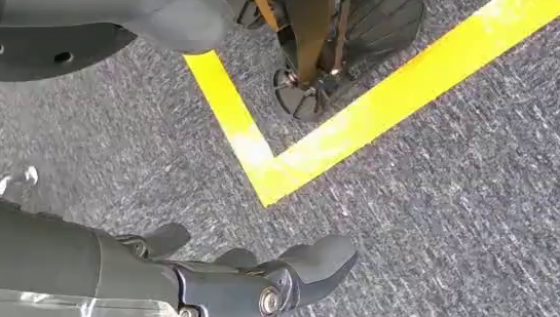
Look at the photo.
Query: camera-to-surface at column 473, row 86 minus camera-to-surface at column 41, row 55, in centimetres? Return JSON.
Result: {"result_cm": 38.2}
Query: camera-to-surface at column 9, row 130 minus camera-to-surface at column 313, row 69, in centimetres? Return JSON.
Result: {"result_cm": 48.3}
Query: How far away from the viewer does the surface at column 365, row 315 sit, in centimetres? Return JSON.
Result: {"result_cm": 64.2}
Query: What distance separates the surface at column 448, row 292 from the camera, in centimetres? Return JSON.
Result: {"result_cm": 58.6}
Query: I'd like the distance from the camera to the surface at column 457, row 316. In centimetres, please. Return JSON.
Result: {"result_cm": 58.2}
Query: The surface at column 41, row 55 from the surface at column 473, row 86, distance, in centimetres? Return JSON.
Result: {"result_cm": 51.1}
